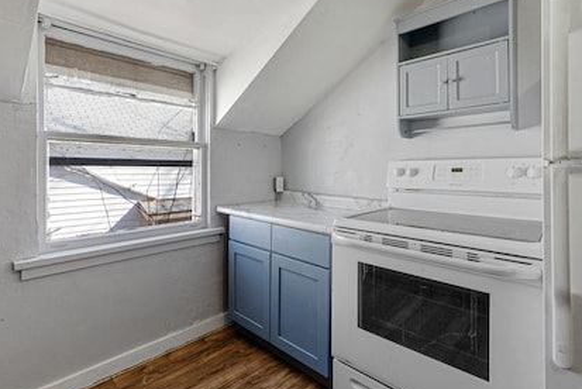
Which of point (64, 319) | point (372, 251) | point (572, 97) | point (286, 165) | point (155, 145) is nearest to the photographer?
point (572, 97)

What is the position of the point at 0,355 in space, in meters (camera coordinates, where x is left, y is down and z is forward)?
(1.32, 0.72, 1.58)

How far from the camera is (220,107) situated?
225cm

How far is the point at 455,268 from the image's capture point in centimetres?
122

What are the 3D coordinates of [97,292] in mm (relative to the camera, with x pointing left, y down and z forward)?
(1054, 522, 1863)

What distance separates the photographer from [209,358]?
2099 mm

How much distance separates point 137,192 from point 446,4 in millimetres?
2034

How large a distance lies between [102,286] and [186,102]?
1.24 m

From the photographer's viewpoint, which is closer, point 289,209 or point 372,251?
point 372,251

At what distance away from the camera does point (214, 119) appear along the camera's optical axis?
230 centimetres

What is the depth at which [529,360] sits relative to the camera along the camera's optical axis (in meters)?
1.08

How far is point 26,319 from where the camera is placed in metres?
1.64

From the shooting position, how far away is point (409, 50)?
1929mm

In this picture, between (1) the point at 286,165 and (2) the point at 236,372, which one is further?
(1) the point at 286,165

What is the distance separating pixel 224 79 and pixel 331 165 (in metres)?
0.96

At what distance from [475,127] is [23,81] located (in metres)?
2.18

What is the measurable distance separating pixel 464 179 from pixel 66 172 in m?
2.10

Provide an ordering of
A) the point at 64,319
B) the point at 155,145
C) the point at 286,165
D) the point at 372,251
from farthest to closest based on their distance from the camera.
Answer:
the point at 286,165
the point at 155,145
the point at 64,319
the point at 372,251

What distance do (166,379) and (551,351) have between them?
5.85 feet

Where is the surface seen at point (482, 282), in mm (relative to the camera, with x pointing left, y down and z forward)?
(-649, 291, 1160)

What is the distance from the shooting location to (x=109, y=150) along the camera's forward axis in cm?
192

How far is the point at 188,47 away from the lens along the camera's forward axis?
2.02 metres

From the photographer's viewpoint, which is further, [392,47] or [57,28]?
[392,47]
